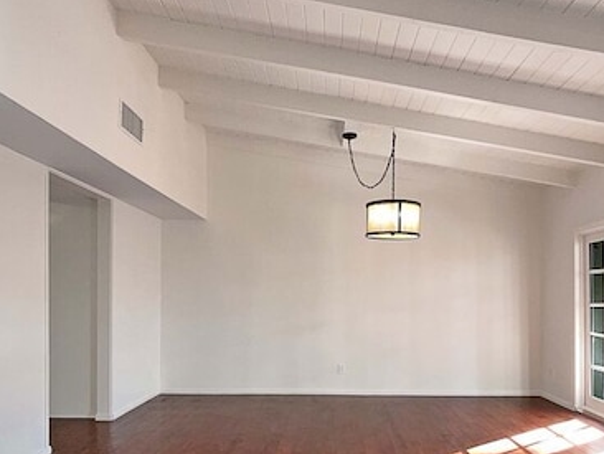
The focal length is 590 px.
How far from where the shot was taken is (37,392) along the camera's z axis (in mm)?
4547

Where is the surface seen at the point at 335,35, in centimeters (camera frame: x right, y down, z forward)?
(24, -130, 418)

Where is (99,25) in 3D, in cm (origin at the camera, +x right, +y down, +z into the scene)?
(-134, -134, 415)

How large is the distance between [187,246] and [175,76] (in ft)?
8.33

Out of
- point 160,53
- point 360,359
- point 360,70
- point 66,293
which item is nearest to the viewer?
point 360,70

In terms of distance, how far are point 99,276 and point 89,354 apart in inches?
32.5

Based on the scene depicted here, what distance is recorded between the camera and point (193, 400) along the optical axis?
7018 millimetres

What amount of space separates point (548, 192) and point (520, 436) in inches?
130

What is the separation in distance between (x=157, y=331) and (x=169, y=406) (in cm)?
112

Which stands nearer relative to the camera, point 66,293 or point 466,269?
point 66,293

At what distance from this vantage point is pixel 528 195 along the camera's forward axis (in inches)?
296

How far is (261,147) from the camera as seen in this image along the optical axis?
7.60m

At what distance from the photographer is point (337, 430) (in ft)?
17.9

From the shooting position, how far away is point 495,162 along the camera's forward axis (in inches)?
264

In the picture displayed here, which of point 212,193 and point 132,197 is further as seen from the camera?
point 212,193

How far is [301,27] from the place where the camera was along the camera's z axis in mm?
4170

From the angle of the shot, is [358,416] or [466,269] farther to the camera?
[466,269]

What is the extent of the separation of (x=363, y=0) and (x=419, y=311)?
4789 millimetres

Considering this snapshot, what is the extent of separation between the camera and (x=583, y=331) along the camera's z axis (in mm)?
6280

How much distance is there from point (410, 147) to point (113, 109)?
3.41m

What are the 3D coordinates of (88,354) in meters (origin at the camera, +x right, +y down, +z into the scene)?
(-2.18, 1.31, 6.12)

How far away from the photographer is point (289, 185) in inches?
299

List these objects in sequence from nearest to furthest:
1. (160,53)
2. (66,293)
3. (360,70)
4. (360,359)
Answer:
(360,70) < (160,53) < (66,293) < (360,359)
